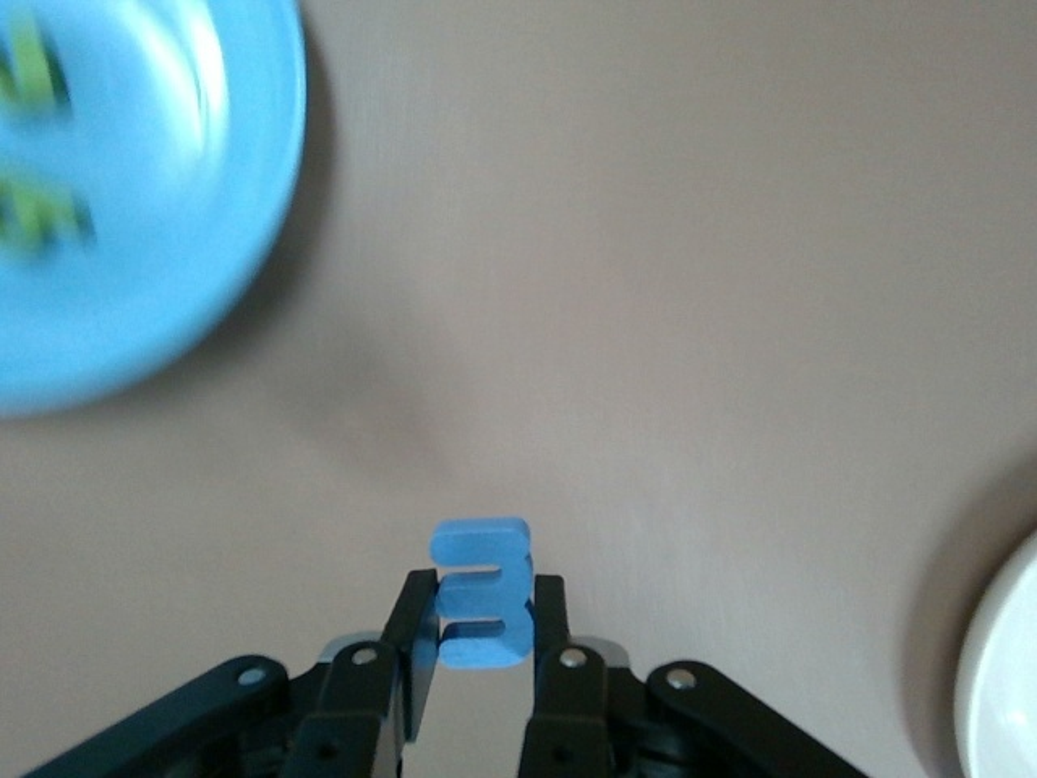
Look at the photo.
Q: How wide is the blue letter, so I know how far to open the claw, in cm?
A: 2.4 centimeters
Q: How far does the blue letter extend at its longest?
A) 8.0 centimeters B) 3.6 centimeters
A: B
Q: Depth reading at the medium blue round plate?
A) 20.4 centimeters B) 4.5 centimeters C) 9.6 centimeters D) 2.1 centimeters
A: A
